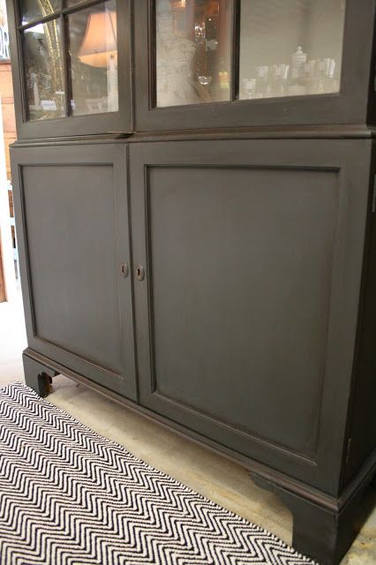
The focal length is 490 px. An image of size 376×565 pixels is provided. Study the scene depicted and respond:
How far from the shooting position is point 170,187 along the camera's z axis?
127cm

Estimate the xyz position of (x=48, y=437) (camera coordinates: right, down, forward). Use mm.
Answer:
(-472, 523, 1655)

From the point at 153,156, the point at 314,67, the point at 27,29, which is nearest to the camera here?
the point at 314,67

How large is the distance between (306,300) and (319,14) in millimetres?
593

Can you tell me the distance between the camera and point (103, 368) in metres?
1.63

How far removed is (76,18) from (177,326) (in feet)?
3.16

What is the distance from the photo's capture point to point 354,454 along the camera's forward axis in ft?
3.76

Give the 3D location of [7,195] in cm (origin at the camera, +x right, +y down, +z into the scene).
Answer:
(-106, -51, 289)

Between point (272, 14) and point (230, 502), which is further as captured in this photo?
point (230, 502)

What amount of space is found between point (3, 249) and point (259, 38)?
219 cm

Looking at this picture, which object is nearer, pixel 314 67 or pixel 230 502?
pixel 314 67

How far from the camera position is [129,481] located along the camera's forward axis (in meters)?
1.44

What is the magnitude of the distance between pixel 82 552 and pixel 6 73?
3073mm

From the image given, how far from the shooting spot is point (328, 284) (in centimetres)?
102

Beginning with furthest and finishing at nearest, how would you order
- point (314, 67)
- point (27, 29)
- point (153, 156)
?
point (27, 29)
point (153, 156)
point (314, 67)

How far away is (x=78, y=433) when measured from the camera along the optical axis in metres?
1.68

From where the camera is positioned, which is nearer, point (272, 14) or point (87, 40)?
point (272, 14)

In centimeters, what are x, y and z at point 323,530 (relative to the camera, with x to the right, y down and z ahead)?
(31, 57, 113)

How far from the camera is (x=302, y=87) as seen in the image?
3.41 feet

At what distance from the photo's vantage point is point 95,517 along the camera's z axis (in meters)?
1.30

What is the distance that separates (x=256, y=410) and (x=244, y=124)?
69 cm

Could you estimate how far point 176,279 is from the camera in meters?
1.33

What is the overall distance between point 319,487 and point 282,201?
2.16ft
